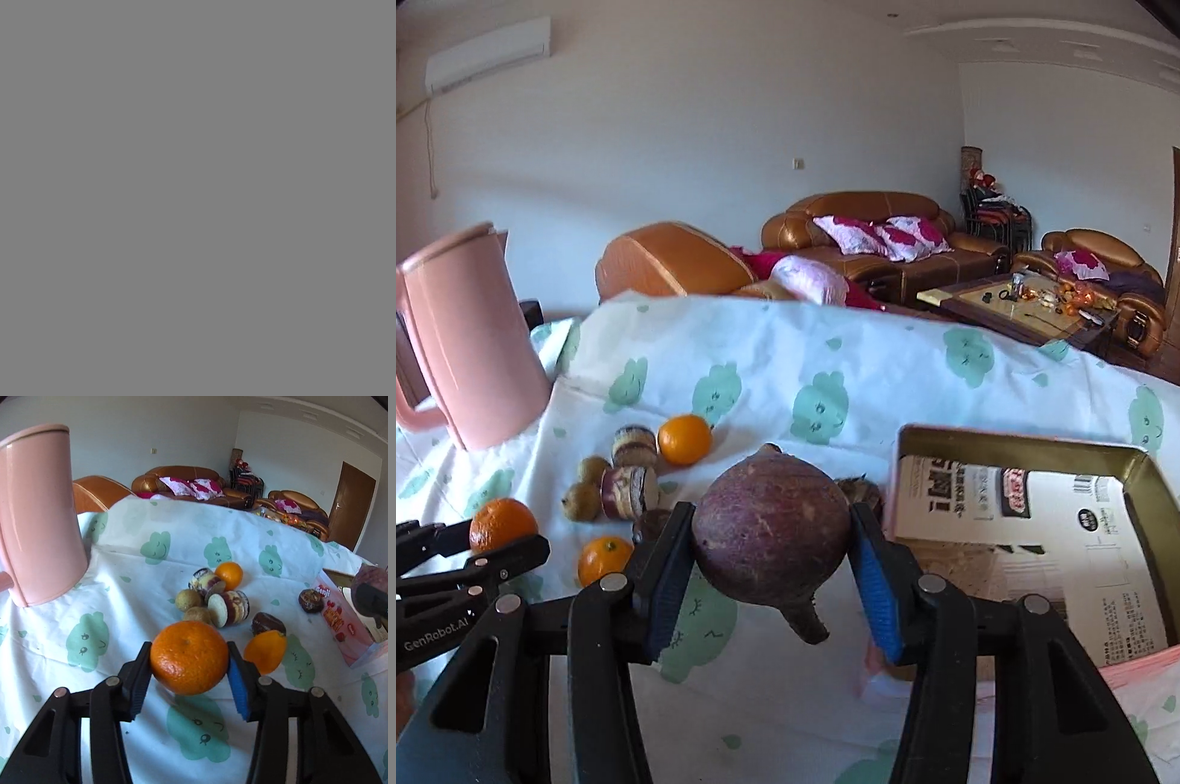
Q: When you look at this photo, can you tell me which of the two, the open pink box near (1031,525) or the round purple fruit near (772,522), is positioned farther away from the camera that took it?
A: The open pink box, I'd say.
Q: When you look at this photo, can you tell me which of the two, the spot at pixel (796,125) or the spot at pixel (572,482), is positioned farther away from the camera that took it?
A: The spot at pixel (796,125), I'd say.
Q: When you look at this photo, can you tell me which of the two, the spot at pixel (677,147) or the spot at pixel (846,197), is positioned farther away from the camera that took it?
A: The spot at pixel (846,197), I'd say.
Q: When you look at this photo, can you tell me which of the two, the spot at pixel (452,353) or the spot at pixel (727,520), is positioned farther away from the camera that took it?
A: The spot at pixel (452,353), I'd say.
